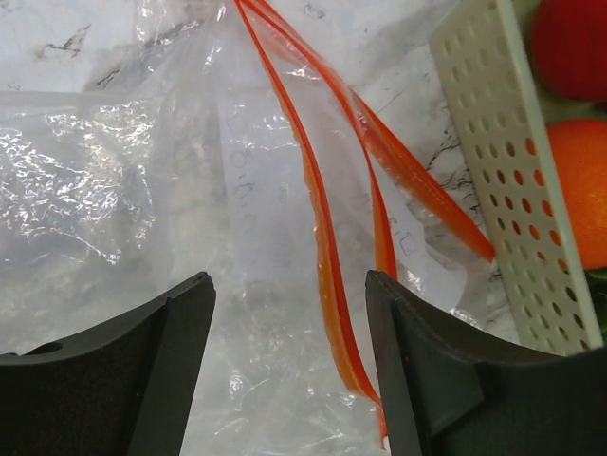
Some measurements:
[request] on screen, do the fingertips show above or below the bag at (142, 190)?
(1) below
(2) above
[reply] 1
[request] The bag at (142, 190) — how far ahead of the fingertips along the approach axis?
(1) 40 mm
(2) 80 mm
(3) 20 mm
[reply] 2
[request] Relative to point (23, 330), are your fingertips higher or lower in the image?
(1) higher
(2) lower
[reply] 1
